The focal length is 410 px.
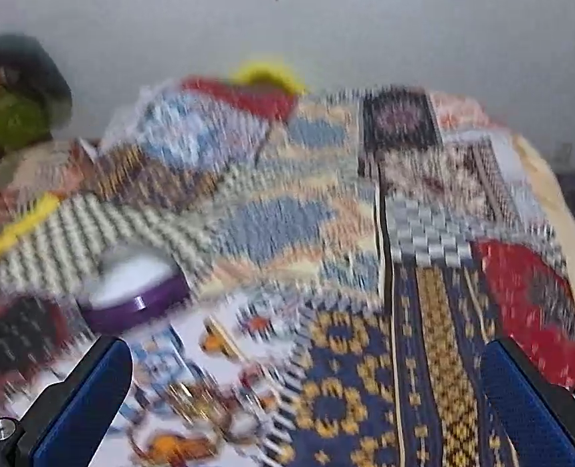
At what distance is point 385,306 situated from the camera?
0.31 m

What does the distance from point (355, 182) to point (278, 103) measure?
1.334ft

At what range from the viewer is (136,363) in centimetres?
25.1

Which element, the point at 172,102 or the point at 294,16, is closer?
the point at 172,102

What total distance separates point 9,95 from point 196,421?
1691 mm

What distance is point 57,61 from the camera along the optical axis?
4.856ft

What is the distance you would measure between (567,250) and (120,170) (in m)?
0.63

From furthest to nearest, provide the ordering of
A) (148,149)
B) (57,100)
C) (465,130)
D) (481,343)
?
(57,100) > (465,130) > (148,149) > (481,343)

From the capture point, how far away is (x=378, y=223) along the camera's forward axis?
1.420ft

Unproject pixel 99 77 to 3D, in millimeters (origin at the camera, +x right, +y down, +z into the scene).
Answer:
(-789, -643, 1510)

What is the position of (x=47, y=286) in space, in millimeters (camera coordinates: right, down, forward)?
(-253, 56, 381)

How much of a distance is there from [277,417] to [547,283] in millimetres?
277

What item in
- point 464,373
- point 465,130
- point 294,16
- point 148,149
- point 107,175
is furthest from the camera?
point 294,16

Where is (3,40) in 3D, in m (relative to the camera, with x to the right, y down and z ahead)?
(-1.128, -0.749, 1.210)

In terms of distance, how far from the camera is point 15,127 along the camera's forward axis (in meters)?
1.40

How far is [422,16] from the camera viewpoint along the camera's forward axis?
122.5 cm

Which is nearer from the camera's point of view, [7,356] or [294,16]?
[7,356]

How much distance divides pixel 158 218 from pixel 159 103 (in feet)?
0.96

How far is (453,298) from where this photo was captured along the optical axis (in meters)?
0.32

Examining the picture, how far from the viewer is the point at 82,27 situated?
139.0 cm

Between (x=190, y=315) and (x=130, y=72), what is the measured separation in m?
1.49

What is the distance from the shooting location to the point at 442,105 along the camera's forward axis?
739 millimetres

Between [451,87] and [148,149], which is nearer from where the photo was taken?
[148,149]
